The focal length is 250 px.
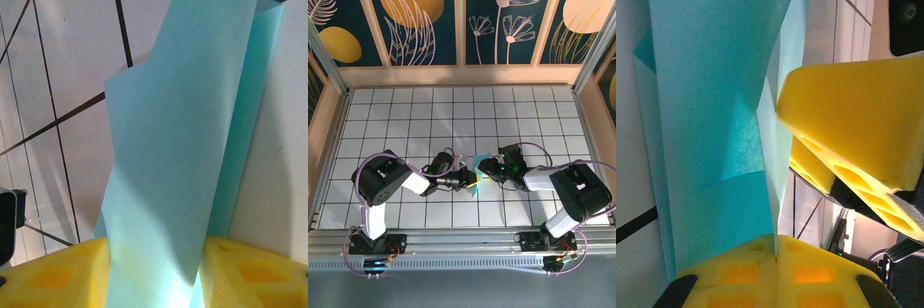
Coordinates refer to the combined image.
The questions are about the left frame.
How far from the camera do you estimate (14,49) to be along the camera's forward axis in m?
0.246

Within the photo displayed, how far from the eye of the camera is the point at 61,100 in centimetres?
17.8

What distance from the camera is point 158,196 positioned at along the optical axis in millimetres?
97

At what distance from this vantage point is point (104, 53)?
0.130 meters

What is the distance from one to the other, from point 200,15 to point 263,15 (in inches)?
0.72

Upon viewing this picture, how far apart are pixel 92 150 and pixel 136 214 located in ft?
0.210

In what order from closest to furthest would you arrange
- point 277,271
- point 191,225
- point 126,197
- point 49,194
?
1. point 277,271
2. point 191,225
3. point 126,197
4. point 49,194

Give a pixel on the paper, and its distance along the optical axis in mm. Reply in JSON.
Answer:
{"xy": [179, 160], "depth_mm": 90}

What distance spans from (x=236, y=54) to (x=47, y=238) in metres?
0.257

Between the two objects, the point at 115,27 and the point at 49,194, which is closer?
the point at 115,27

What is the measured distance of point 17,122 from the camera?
10.81 inches

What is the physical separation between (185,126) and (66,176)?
134mm

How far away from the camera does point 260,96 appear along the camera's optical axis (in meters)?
0.074

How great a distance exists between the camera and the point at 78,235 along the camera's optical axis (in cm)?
19.3

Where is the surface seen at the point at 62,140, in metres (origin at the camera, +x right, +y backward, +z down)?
(-0.069, -0.188, -0.010)

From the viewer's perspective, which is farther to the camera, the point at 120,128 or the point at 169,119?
the point at 120,128

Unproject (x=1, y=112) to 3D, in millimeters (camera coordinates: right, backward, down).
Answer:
(-201, -327, -55)

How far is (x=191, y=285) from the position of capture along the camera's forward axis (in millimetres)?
94
